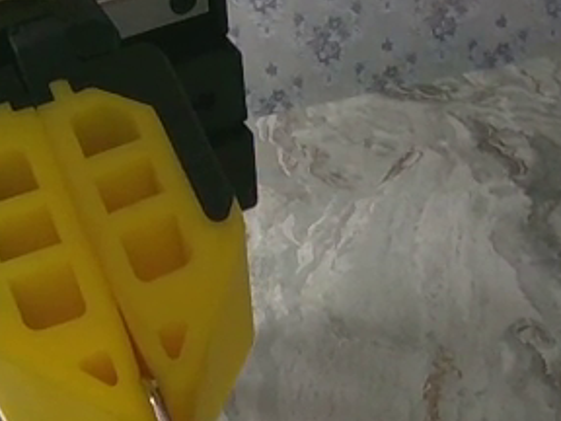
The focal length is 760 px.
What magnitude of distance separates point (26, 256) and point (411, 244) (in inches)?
18.51

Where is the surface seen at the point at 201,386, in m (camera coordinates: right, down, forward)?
(-0.012, 0.027, 0.115)

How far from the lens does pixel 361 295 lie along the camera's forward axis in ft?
1.748

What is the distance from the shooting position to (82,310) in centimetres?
11.9

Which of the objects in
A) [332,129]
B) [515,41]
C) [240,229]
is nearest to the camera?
[240,229]

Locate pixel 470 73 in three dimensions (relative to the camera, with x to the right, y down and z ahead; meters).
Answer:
(0.173, -0.125, 0.742)

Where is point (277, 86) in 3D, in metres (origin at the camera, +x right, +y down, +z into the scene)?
(-0.005, -0.120, 0.768)

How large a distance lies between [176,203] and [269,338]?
0.391 meters

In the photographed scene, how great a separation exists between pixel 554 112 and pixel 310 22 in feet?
0.753

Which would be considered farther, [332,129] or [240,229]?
[332,129]

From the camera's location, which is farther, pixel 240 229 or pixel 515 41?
pixel 515 41

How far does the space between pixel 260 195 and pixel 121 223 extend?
50.4 cm

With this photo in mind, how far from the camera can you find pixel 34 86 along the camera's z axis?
13.8 centimetres

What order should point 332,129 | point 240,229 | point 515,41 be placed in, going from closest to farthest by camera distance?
1. point 240,229
2. point 332,129
3. point 515,41

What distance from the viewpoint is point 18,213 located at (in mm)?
122

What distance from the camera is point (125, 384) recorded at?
4.38 inches

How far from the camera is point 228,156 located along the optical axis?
190mm

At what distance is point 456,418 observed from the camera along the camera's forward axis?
1.479ft

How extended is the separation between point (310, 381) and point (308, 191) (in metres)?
0.190

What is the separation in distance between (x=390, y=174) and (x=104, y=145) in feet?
1.678

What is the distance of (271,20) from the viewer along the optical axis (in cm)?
72.3

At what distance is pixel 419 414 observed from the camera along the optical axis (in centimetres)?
45.4
